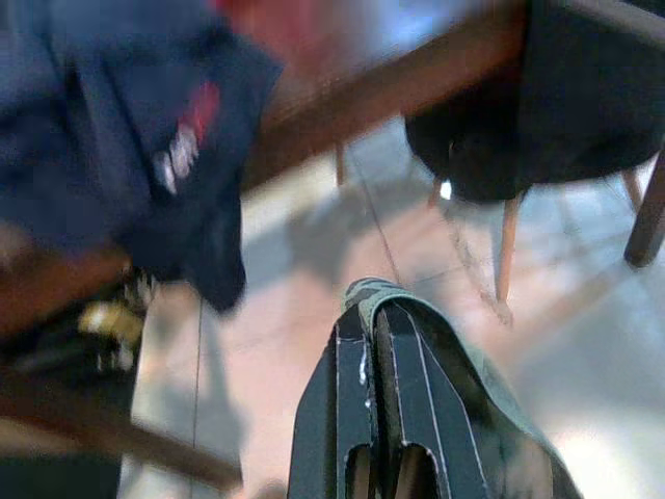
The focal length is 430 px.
- closer to camera (the spot at (191, 473) vs the spot at (500, 63)): spot at (500, 63)
- camera depth of the spot at (204, 411) (centimeters): 98
- the spot at (111, 183) depth (from camera) (centimeters): 28
- camera-nearest of the spot at (188, 77) and the spot at (459, 254): spot at (188, 77)
- true distance the spot at (204, 411) to the spot at (128, 348) (centimeters): 31
- camera range to the spot at (128, 348) (centimeters): 112
- Euclidean distance the spot at (111, 183) to the spot at (191, 473) (centimeters): 65
